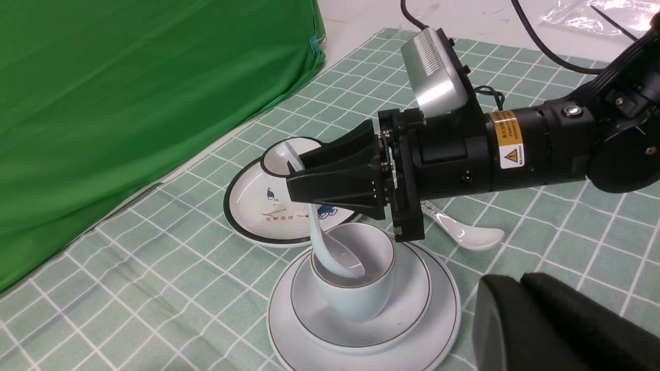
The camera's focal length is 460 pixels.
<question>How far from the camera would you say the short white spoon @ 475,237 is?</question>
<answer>around 48.7 cm</answer>
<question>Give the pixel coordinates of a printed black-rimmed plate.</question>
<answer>257,205</answer>
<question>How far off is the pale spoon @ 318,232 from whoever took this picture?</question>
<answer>around 38.3 cm</answer>
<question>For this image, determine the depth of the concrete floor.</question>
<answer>not found</answer>
